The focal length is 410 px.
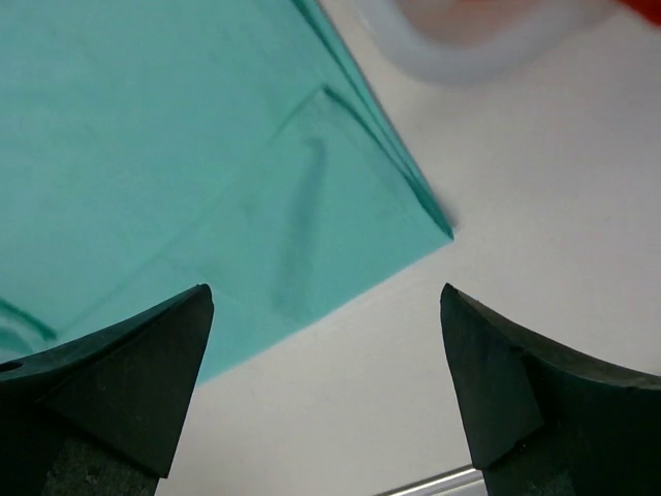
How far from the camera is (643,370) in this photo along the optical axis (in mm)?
319

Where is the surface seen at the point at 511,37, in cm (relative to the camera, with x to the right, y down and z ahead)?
(10.1, -12.2, 23.5)

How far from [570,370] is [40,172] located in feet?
1.247

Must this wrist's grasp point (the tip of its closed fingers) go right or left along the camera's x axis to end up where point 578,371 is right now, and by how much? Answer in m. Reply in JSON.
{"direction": "right", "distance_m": 0.049}

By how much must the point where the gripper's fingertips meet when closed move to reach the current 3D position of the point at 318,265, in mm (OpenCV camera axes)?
(-11, -4, 170)

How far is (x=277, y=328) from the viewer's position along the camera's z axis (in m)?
0.352

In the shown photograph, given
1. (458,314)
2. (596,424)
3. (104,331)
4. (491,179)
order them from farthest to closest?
(491,179)
(458,314)
(104,331)
(596,424)

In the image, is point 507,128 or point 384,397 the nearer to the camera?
point 507,128

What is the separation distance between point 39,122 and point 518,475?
368 millimetres

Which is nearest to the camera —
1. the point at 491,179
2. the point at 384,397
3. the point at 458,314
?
the point at 458,314

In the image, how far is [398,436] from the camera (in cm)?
39.0

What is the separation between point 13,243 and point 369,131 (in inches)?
12.85

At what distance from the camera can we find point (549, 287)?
0.300 metres

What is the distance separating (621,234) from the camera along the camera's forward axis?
0.275m

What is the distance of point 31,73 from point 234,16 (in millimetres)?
159

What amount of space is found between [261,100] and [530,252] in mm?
216

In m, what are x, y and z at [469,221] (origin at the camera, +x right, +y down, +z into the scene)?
(0.092, -0.017, 0.287)

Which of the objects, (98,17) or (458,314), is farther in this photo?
(98,17)

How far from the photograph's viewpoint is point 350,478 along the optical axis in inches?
16.80

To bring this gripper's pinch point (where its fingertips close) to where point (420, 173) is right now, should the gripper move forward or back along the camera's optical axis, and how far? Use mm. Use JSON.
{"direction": "forward", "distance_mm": 128}

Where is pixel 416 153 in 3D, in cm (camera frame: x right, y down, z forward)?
(5.2, -6.2, 27.2)

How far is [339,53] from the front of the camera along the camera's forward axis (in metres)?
0.251

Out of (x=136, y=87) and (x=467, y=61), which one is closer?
(x=467, y=61)

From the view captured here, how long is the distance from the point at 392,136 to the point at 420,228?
69mm

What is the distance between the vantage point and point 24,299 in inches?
15.00

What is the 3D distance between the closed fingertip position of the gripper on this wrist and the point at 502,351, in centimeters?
7.2

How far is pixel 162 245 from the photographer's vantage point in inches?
13.07
